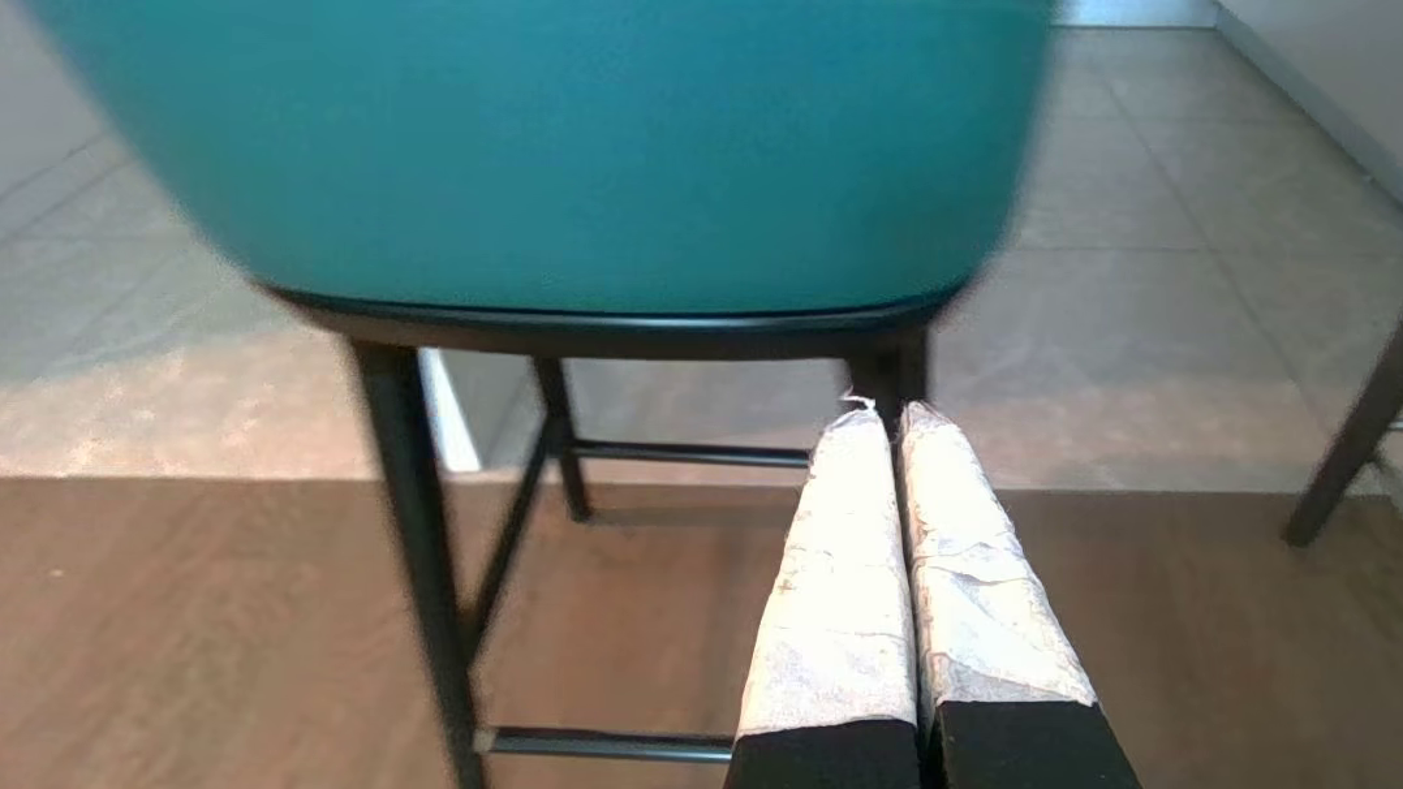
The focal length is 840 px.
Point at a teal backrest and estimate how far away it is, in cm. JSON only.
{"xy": [532, 154], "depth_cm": 29.1}
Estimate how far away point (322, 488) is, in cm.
104.1
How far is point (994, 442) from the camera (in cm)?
111.1
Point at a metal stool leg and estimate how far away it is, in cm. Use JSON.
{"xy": [387, 379], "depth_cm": 45.8}
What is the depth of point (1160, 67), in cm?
200.5
